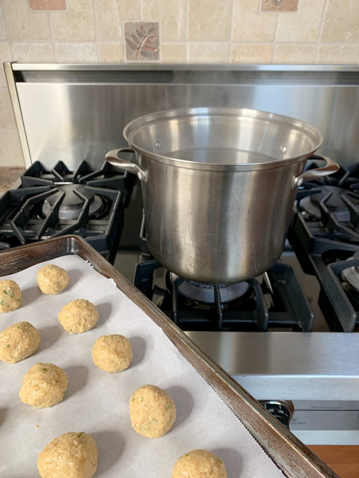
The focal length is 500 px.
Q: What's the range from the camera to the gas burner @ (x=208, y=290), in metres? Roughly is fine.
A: The gas burner @ (x=208, y=290) sits 0.66 m from the camera.
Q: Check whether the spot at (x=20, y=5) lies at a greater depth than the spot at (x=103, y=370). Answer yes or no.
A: yes
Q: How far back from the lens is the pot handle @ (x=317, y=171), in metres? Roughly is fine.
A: Along the camera's viewing axis, the pot handle @ (x=317, y=171) is 0.60 m out.
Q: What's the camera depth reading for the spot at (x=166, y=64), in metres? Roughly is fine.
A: The picture puts the spot at (x=166, y=64) at a depth of 0.89 m.
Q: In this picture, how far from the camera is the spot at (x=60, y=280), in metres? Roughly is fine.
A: The estimated depth of the spot at (x=60, y=280) from the camera is 0.63 m.
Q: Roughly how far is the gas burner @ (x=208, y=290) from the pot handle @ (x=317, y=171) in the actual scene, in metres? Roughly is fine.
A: The gas burner @ (x=208, y=290) and the pot handle @ (x=317, y=171) are 0.20 m apart.
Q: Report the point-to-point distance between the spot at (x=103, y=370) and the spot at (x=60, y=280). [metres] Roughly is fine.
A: The spot at (x=60, y=280) lies at a distance from the spot at (x=103, y=370) of about 0.14 m.
